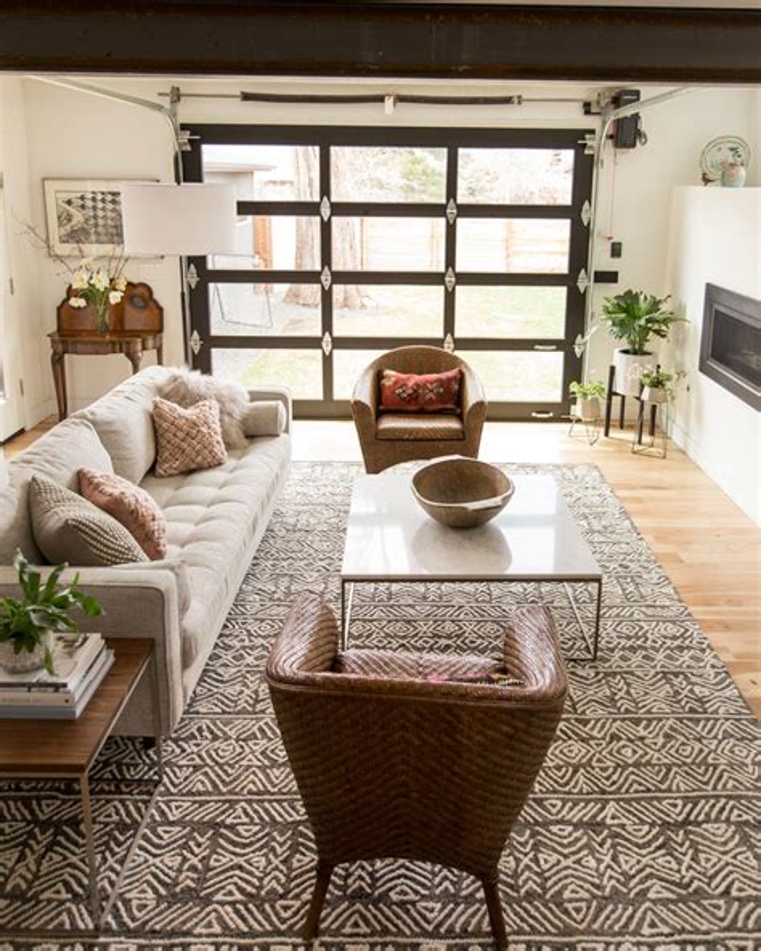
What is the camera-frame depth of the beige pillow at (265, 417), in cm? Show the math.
Edge pixels: (243, 420), (287, 420)
True size across the line of sight ≈ 23.8 cm
Size in pixels = 287 - 243 = 44 px
Focal length ≈ 1040 px
Distance = focal length · true size / size in pixels = 1040 · 23.8 / 44 = 562.5 cm
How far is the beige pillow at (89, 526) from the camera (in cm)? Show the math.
Edge pixels: (29, 482), (147, 561)
True size across the line of sight ≈ 47.1 cm
Size in pixels = √((147 - 29)² + (561 - 482)²) = 142 px
Distance = focal length · true size / size in pixels = 1040 · 47.1 / 142 = 345.0 cm
